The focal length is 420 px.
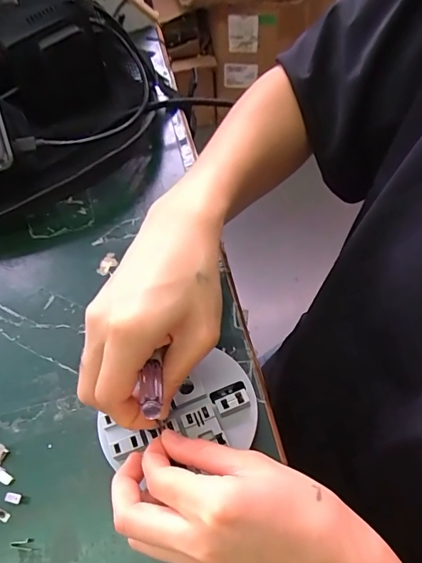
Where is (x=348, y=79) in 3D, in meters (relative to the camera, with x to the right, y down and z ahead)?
(0.090, -0.123, 0.306)

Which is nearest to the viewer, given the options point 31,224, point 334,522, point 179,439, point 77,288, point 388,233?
point 334,522

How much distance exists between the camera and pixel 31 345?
1.053ft

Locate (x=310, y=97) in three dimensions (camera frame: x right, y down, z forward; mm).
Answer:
(73, -127, 344)

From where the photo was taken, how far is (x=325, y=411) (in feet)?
0.992

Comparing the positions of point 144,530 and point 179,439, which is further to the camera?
point 179,439

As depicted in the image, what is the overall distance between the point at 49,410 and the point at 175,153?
26.1cm

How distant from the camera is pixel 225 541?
0.548 ft

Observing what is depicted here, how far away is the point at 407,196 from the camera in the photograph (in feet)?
0.847

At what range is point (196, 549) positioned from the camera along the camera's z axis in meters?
0.172

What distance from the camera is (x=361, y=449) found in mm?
277

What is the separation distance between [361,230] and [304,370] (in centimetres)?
11.0

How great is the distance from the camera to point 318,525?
17.9 centimetres

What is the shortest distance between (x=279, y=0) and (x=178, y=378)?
144.5cm

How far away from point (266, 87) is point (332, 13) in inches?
2.29

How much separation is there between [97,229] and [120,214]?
2.5 cm

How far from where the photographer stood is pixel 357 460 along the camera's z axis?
0.902 ft

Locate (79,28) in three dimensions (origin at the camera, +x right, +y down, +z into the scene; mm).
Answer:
(-108, -199, 411)

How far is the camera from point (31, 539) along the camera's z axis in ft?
0.788

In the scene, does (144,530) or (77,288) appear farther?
(77,288)

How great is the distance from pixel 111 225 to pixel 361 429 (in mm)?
261

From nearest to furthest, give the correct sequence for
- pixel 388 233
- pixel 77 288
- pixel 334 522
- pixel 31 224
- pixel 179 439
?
1. pixel 334 522
2. pixel 179 439
3. pixel 388 233
4. pixel 77 288
5. pixel 31 224

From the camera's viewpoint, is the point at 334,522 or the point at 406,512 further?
the point at 406,512
